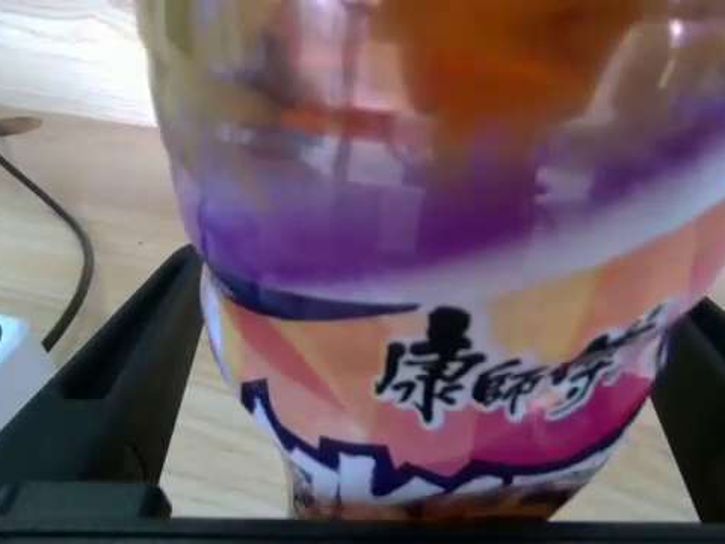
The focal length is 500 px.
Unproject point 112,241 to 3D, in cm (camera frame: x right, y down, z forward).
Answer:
(-13.8, -1.7, 27.6)

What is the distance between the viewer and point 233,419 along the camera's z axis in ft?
0.61

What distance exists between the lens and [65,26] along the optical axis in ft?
1.21

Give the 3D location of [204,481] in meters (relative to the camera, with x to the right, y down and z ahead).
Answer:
(-0.054, 0.072, 0.170)

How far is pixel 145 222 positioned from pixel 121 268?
0.04 meters

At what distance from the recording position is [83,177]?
12.80 inches

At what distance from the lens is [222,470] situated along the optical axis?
17.2 centimetres

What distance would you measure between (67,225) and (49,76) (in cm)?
19.0

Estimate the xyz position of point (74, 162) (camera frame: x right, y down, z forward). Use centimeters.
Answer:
(-19.6, -7.5, 34.1)

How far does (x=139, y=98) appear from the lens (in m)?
0.39

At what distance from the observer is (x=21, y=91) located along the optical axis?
42.2cm

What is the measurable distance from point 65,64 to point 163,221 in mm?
206

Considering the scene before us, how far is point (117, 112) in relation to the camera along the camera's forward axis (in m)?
0.40

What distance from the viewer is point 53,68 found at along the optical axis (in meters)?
0.40

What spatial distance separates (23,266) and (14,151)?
14.6cm

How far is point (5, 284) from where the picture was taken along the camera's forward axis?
252 millimetres
